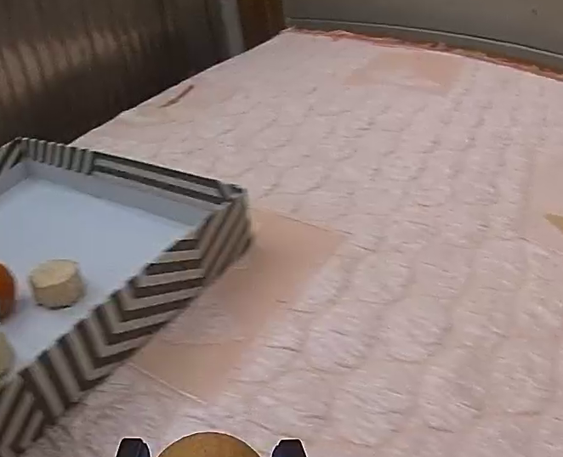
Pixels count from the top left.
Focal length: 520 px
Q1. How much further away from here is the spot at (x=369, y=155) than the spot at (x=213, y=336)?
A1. Something like 14.1 cm.

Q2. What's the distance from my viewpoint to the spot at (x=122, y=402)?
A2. Roughly 20.5 cm from the viewpoint.

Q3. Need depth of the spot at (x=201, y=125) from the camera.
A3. Close to 44.3 cm.

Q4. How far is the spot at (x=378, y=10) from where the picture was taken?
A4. Depth: 78.3 cm.

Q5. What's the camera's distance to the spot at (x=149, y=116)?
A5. Estimated at 47.5 cm.

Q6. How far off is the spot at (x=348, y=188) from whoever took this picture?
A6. Depth: 33.7 cm.

